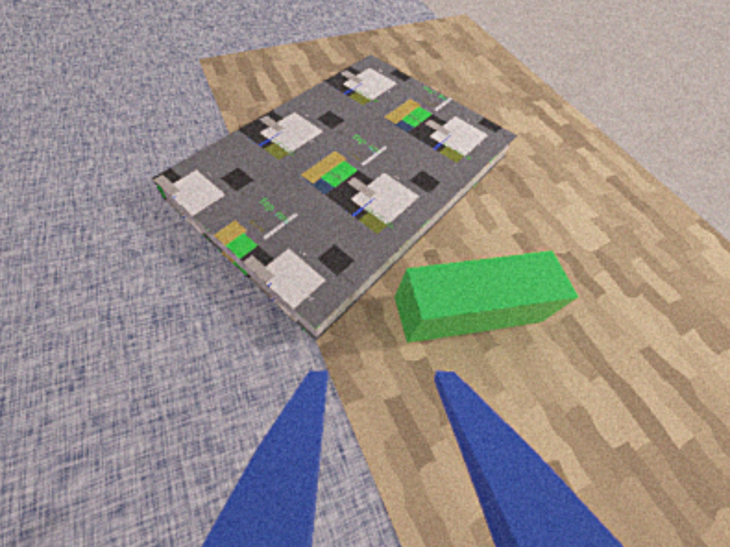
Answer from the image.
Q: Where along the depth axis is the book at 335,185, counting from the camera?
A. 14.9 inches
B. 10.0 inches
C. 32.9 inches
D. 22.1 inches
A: B
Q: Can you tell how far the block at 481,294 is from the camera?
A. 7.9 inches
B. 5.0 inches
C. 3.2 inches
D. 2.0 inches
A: A
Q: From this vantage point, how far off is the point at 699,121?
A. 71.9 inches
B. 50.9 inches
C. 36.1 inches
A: A
